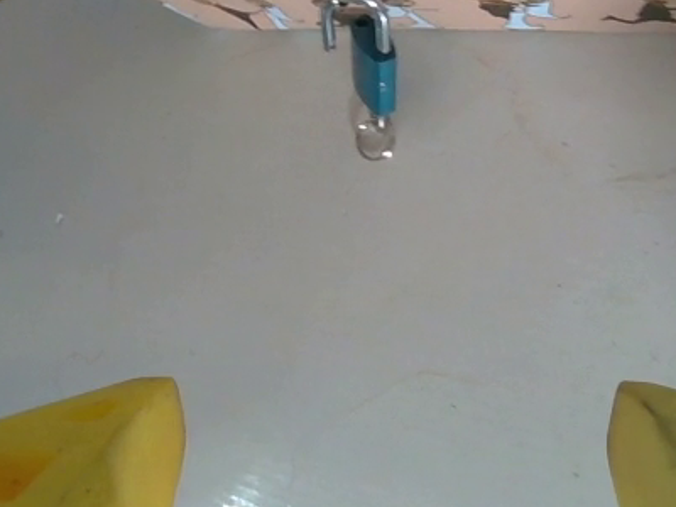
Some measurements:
jaw tips to the silvery shackle at x=382, y=31 forward along the approach axis: 5.4 in.
sideways and up-down end effector shift to the silvery shackle at x=382, y=31: Left by 0.2 in and up by 0.8 in.
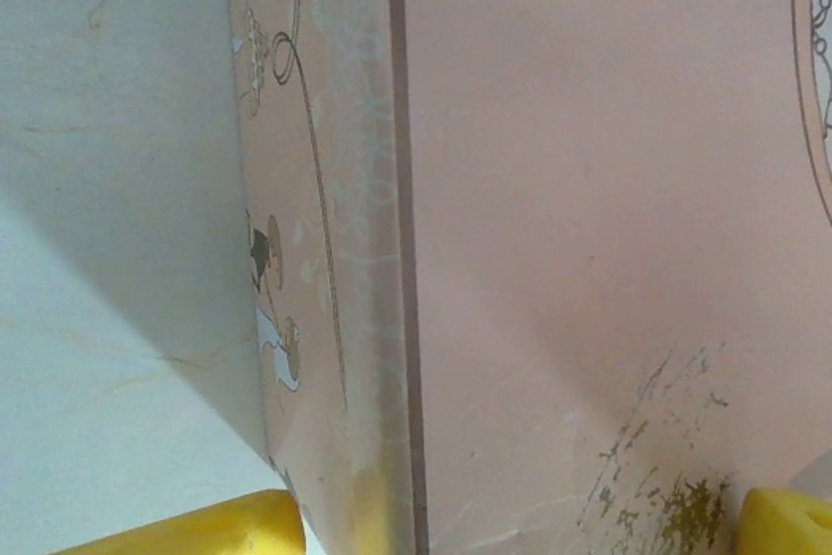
sideways and up-down end effector shift to the scratched lid at x=636, y=227: Right by 0.5 in and up by 1.8 in.
